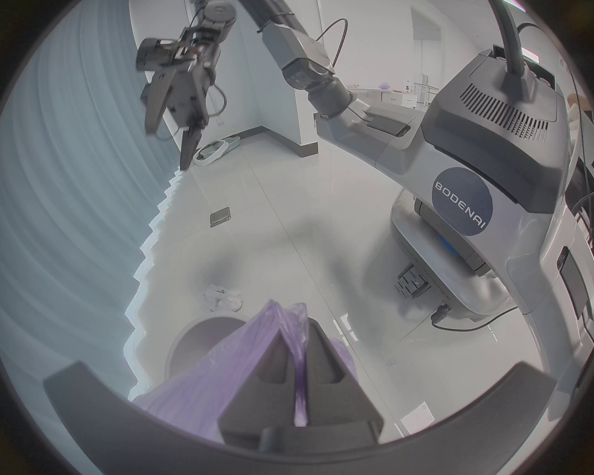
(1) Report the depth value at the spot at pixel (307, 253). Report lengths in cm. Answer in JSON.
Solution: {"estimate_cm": 58.3}
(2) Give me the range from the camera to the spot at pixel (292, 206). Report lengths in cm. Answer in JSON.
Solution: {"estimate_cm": 76.2}
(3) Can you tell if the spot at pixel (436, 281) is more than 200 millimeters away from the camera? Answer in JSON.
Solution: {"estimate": true}
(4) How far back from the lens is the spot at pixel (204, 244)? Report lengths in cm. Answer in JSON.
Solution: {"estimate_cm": 69.7}
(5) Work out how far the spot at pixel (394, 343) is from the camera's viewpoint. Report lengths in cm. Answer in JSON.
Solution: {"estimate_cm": 35.2}
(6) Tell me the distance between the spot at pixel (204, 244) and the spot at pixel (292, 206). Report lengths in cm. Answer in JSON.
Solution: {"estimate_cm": 45.9}
